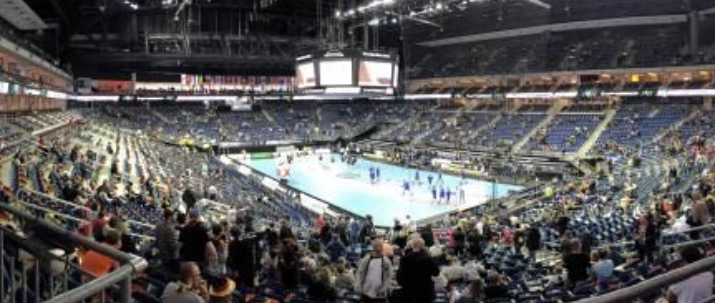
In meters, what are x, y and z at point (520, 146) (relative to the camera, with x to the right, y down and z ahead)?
(12.69, -0.39, 45.13)

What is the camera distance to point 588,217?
722 inches

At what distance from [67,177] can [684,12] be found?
46411 mm

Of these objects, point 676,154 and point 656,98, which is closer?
point 676,154

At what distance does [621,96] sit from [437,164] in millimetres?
17608

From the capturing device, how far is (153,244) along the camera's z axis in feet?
33.0

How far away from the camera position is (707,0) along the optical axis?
4222 centimetres

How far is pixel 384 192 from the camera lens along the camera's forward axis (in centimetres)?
3563

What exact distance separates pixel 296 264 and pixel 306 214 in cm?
1546

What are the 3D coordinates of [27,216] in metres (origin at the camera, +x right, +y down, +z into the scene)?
(-1.86, 0.37, 3.45)

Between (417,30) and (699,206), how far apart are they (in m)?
61.0

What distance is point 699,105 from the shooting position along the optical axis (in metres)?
42.6

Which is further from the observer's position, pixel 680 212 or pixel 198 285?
pixel 680 212

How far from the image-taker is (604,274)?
7965 mm

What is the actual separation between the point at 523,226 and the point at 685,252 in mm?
13544

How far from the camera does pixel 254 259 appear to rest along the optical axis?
9304 mm

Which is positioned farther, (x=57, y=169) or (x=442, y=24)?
(x=442, y=24)

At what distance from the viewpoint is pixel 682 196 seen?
1721cm

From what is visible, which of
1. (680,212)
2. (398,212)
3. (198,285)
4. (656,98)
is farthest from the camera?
(656,98)

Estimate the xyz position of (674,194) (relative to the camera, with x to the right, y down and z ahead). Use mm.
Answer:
(9700, 1322, 17409)

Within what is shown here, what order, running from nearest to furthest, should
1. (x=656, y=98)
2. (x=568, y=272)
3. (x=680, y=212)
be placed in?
1. (x=568, y=272)
2. (x=680, y=212)
3. (x=656, y=98)

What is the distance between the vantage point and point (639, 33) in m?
48.5

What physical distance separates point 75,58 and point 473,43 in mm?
39901
